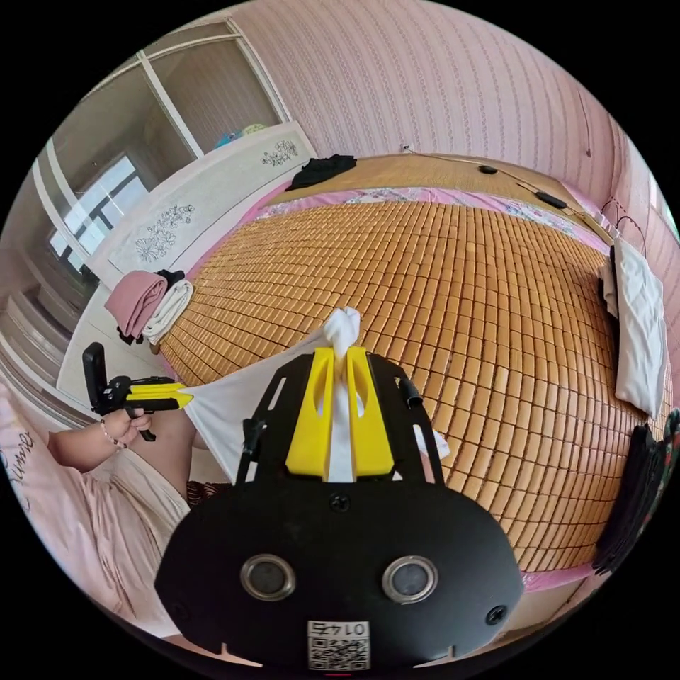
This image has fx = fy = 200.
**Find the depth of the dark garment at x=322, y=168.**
109.5 centimeters

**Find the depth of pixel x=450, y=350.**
28.4 centimeters

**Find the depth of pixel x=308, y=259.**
53.6 centimeters

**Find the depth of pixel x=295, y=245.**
60.5 centimeters

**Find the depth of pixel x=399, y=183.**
70.4 centimeters

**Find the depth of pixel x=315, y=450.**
6.3 centimeters

